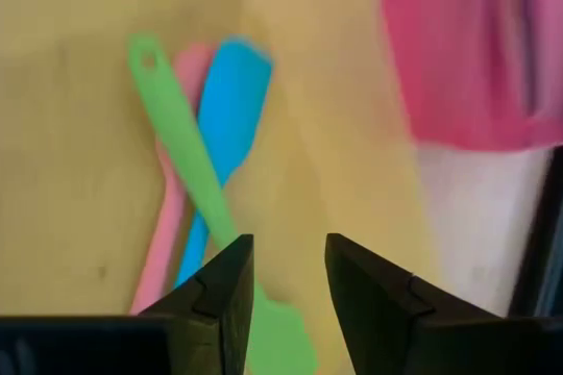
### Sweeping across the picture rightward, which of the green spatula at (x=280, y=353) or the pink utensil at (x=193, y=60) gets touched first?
the pink utensil

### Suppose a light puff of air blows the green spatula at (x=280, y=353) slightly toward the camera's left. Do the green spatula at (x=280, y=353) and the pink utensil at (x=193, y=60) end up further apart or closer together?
closer together

